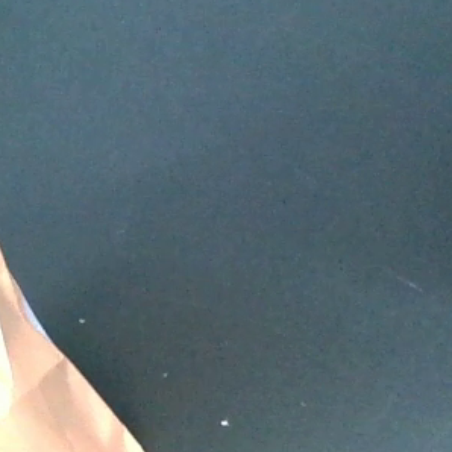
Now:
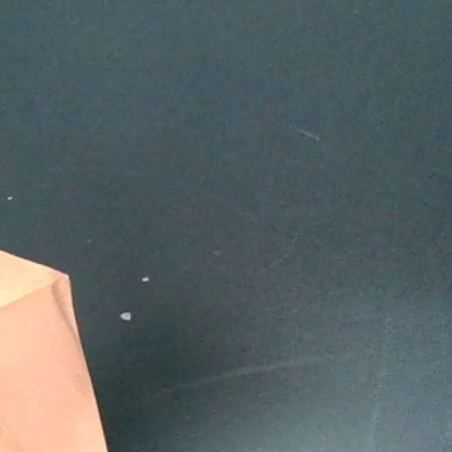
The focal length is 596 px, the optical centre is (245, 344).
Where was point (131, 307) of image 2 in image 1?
[208, 450]
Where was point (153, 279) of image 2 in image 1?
[233, 424]
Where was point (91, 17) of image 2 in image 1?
[169, 137]
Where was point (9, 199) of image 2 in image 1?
[82, 322]
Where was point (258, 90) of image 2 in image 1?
[352, 228]
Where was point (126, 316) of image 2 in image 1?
out of view
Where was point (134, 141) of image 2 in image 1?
[213, 273]
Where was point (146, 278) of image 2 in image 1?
[225, 422]
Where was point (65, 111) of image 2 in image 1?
[141, 235]
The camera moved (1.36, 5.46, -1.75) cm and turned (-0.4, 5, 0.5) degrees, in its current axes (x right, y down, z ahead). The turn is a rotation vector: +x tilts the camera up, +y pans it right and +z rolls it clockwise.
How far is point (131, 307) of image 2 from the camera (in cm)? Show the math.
In image 1: (208, 450)
Lens distortion: small
With the camera's turn undone = (208, 450) rotated by (0.4, -5, -0.5) degrees = (156, 447)
Disparity in y = 447 − 307 = 140 px
Pixels from centre = 447 − 344 = 103 px
Depth = (focal length × move down − pixels from centre × move ahead) / disparity = (596 × 5.46 − 103 × (-1.75)) / 140 = (3254.16 − (-180.25)) / 140 = 3434.41 / 140 = 24.5 cm
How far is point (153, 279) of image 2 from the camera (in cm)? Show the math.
In image 1: (233, 424)
Lens distortion: small
With the camera's turn undone = (233, 424) rotated by (0.4, -5, -0.5) degrees = (181, 421)
Disparity in y = 421 − 279 = 142 px
Pixels from centre = 421 − 344 = 77 px
Depth = (focal length × move down − pixels from centre × move ahead) / disparity = (596 × 5.46 − 77 × (-1.75)) / 142 = (3254.16 − (-134.75)) / 142 = 3388.91 / 142 = 23.9 cm
